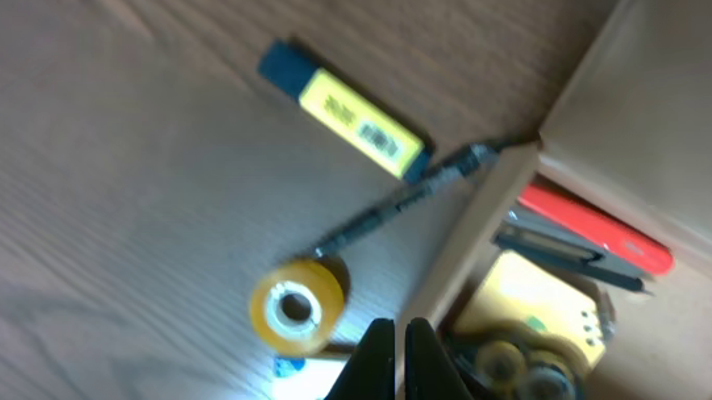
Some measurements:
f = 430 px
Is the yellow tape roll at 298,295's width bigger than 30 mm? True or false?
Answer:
True
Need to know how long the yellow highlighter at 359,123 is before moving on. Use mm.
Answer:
Roughly 115 mm at its longest.
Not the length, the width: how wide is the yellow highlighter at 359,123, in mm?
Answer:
Best guess: 26 mm.
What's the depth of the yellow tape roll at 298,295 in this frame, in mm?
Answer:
270 mm.
